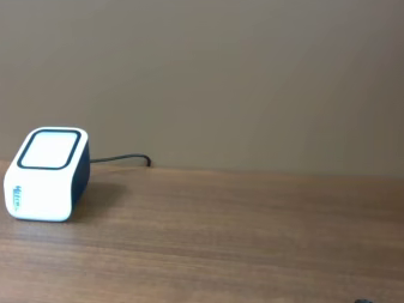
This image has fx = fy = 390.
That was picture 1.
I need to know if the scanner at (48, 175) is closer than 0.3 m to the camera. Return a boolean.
false
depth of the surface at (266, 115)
0.59 m
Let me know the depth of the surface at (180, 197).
0.54 m
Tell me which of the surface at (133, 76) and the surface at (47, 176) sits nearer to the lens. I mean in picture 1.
the surface at (47, 176)
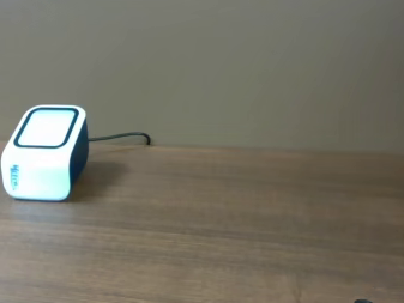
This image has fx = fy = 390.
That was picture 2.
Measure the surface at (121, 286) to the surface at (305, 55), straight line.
0.40 m
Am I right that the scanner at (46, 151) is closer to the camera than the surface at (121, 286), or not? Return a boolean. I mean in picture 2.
false
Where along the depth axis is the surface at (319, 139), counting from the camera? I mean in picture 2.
0.61 m
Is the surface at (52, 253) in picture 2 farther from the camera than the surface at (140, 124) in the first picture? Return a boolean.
false
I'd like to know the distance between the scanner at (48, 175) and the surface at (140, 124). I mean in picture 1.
0.19 m
